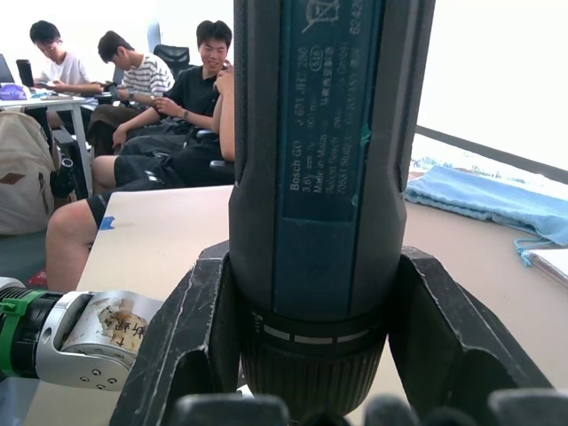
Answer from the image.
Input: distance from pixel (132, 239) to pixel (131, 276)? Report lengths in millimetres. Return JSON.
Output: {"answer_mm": 90}
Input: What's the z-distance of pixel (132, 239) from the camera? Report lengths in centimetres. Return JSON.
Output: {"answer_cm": 47}
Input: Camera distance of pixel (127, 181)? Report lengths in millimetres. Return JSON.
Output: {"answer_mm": 1430}
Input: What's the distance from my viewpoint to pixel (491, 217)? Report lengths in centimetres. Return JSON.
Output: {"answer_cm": 58}
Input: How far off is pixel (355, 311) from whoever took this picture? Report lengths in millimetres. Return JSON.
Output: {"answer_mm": 70}
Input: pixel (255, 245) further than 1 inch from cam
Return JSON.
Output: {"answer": true}
